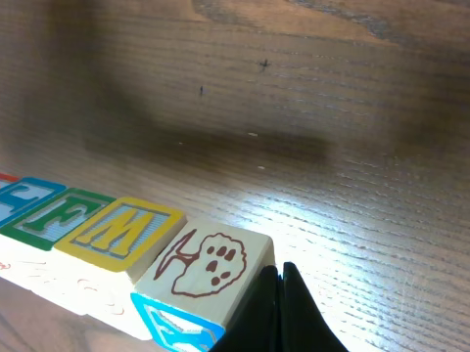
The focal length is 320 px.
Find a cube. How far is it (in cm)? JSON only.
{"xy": [111, 248], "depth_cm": 9.9}
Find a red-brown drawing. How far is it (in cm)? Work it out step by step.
Pixel: (215, 268)
Edges: (181, 294), (225, 235)
Apparent size = √((225 - 181)² + (294 - 235)²) = 74 px
Actual size ≈ 2.3 cm
Depth = focal length × actual size / apparent size = 320 × 2.3 / 74 = 9.9 cm
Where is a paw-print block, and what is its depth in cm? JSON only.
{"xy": [191, 286], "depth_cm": 8.8}
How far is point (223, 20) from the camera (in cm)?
16.1
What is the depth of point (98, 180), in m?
0.20
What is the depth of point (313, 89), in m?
0.15
